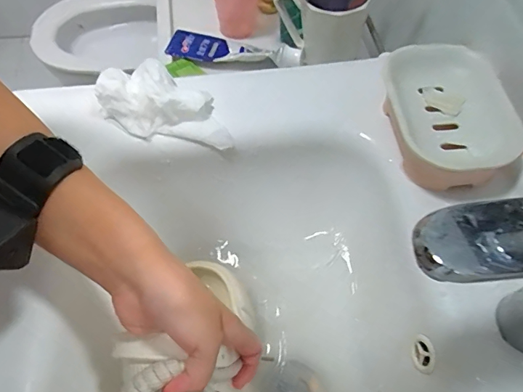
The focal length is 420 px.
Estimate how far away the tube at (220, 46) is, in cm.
60.6
